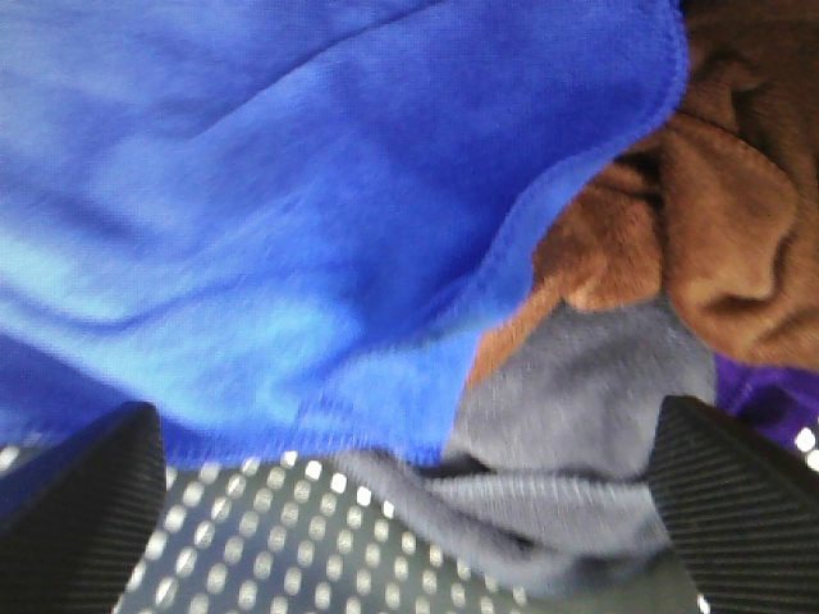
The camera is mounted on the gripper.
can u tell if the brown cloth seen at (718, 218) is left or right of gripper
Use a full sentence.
To grasp the brown cloth seen at (718, 218), the jaws have to slide right.
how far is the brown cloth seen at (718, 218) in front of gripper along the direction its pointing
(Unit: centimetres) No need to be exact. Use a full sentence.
Along where the gripper points, the separation between its tips and the brown cloth seen at (718, 218) is 6 cm.
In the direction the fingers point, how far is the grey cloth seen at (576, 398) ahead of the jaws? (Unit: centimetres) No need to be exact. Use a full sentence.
The approach-axis offset between the TCP and the grey cloth seen at (576, 398) is 6 cm.
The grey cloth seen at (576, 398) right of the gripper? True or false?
true
